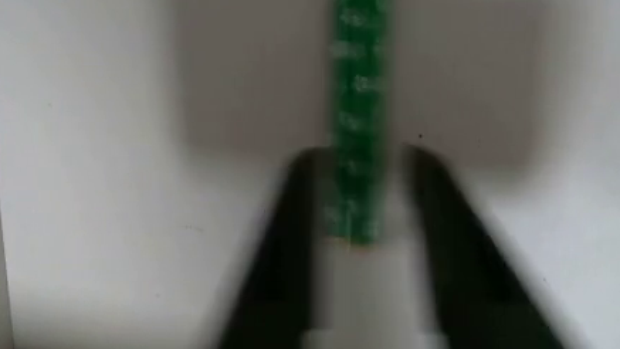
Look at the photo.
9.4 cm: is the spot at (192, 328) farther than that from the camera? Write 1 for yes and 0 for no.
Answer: 1
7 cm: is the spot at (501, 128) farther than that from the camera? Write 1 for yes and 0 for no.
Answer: 1
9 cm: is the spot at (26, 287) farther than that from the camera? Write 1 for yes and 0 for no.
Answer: 1
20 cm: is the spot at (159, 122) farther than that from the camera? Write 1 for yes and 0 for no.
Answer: 0
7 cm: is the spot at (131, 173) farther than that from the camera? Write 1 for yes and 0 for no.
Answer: 1
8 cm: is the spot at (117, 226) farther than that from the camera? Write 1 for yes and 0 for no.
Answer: 1
